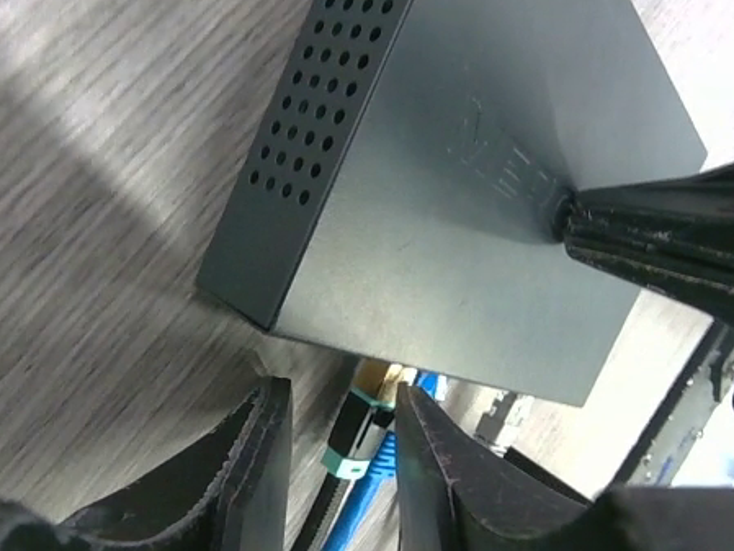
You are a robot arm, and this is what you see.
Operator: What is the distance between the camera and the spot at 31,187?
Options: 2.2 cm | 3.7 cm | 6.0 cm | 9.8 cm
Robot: 9.8 cm
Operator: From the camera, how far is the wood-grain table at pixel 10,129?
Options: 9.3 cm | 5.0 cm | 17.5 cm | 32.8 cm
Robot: 9.3 cm
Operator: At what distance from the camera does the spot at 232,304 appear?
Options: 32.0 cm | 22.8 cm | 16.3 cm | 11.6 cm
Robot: 11.6 cm
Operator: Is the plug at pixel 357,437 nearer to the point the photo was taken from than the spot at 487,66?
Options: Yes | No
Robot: No
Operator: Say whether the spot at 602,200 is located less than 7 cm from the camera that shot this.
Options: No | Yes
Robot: No
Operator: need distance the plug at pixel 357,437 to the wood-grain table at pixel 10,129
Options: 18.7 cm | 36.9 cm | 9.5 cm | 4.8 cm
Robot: 9.5 cm
